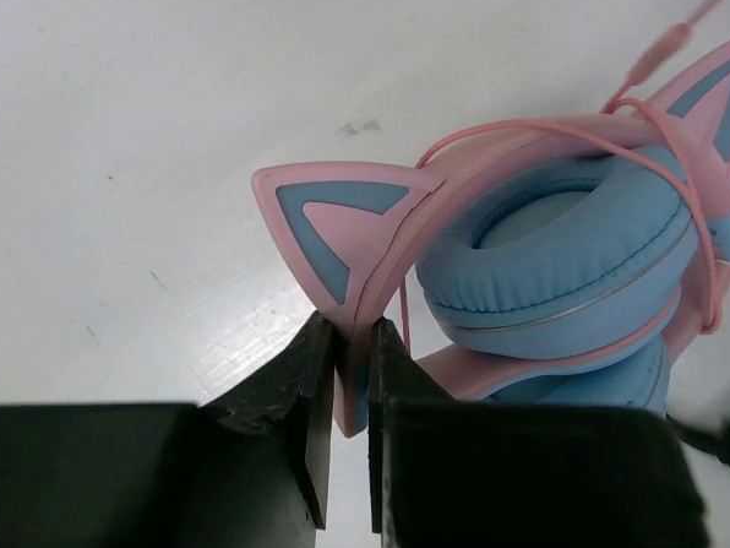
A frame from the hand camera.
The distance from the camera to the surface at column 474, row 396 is 152 mm.
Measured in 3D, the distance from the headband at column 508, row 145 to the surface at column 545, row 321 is 52 mm.
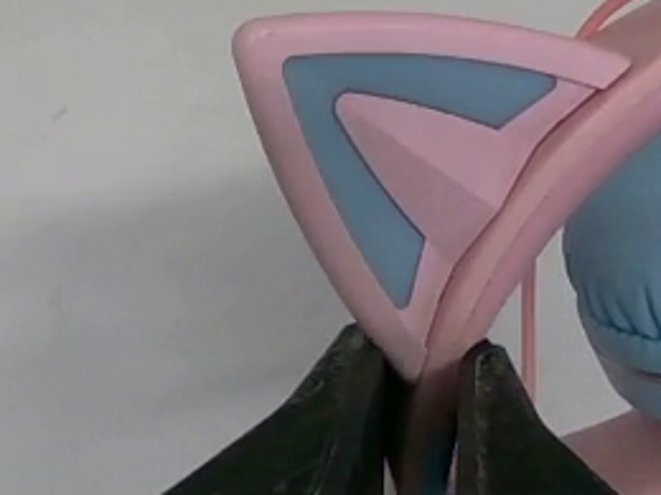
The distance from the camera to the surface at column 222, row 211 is 426 mm.
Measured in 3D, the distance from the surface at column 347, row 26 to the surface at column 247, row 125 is 313 mm.
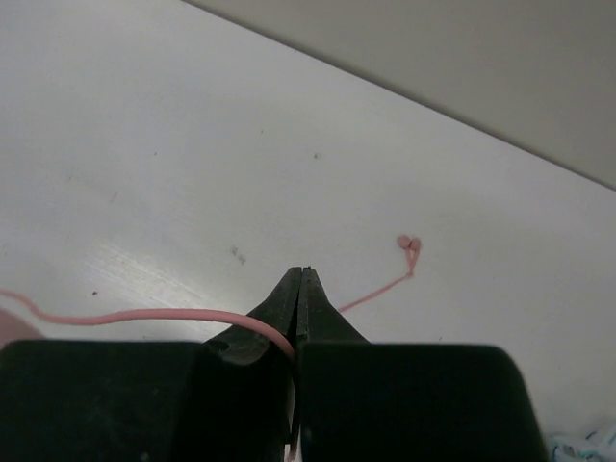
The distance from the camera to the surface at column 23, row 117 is 495 mm.
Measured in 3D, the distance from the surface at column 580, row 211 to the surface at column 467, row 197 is 160 mm.
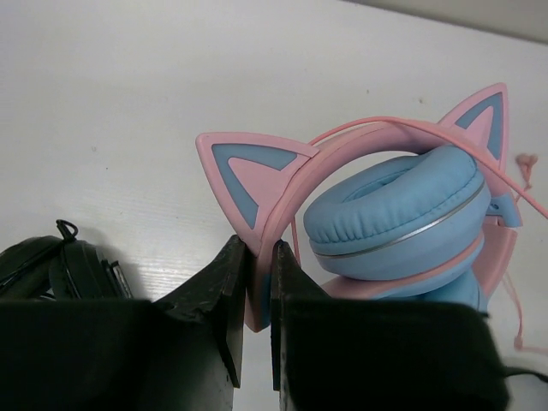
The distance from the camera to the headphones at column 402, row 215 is 133 mm.
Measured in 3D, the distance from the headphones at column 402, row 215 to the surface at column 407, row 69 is 434 mm.
